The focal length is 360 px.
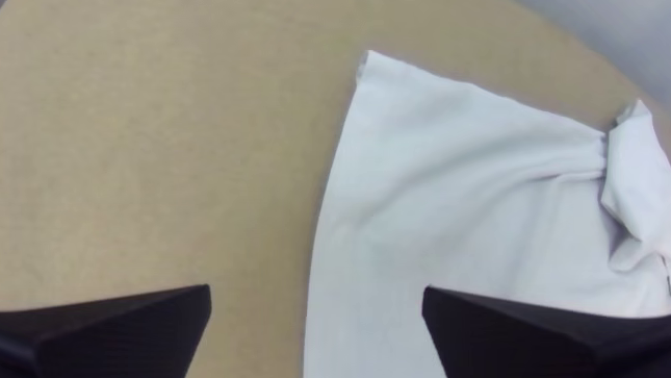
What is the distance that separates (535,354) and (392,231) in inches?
6.72

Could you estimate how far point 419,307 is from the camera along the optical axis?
0.22 meters

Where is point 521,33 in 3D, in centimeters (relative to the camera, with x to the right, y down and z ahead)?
(19.7, -16.4, 31.6)

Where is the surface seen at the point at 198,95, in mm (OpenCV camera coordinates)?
(-92, -64, 224)

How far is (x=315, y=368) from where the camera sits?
195mm

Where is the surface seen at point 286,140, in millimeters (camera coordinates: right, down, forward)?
(-31, -32, 228)

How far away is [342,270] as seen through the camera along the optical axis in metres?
0.21

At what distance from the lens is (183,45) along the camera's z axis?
0.23 m

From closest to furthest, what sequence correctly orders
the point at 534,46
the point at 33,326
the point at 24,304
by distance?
the point at 33,326
the point at 24,304
the point at 534,46

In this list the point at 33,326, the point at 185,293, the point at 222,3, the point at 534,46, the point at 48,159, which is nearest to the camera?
the point at 33,326

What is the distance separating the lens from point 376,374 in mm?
201

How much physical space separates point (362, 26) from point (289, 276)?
198 millimetres

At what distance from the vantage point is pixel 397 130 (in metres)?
0.25

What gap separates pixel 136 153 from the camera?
0.20m

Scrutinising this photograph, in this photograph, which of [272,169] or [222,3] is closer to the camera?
[272,169]

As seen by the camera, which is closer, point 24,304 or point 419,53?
point 24,304

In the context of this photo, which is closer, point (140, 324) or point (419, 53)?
point (140, 324)

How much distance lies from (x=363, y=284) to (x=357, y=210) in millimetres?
46

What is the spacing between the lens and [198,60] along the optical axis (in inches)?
9.07

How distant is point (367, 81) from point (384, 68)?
0.065 ft

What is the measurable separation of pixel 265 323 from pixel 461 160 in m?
0.17

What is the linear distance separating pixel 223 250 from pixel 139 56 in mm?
156

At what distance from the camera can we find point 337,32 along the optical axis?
10.26 inches
